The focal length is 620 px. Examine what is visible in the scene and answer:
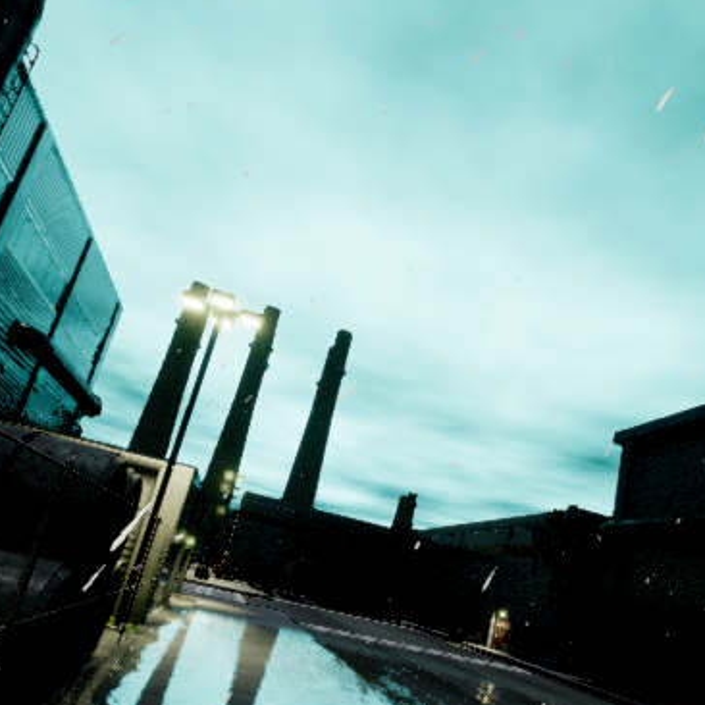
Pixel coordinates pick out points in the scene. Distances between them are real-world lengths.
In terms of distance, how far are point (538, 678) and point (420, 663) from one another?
31.9ft

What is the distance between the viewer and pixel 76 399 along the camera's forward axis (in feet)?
108

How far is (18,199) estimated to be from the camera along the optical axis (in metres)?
22.7

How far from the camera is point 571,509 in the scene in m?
41.4

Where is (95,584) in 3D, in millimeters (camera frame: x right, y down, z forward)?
(-4532, 4232, 11155)

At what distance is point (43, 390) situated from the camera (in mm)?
30227

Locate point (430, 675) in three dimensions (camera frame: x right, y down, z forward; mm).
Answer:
(3129, 12826, 22766)

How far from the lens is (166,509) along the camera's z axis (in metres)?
19.9

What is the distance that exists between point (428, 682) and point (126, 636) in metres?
10.6

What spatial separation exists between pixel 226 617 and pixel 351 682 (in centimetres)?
1188

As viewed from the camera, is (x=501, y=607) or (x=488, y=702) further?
(x=501, y=607)

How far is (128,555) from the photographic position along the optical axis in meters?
19.5

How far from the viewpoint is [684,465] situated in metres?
32.3

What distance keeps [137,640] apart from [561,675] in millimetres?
28762

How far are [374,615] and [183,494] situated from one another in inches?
1728

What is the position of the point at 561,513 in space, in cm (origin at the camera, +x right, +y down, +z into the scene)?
(1541, 1192, 4256)

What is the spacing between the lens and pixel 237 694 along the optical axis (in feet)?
36.8

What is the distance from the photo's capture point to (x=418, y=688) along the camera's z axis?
1855 centimetres

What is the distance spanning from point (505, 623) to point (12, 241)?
41.3 m
